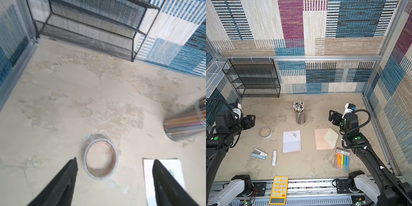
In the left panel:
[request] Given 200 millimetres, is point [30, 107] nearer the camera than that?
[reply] No
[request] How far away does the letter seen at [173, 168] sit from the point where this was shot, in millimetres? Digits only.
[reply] 345
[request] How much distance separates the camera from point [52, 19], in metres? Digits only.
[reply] 0.444
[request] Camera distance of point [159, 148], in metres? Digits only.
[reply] 0.365
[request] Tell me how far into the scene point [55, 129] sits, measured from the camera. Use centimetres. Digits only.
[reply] 34.6
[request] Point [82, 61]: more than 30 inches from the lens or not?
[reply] No
